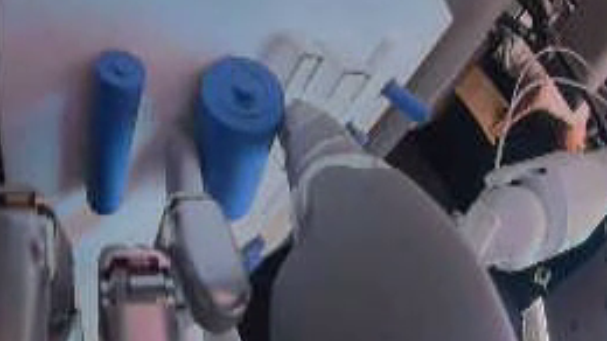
I'm curious how long the slimmer blue peg is.
(1) 3.1 cm
(2) 4.8 cm
(2) 4.8 cm
Depth to the slimmer blue peg, please.
(1) 8.2 cm
(2) 16.8 cm
(1) 8.2 cm
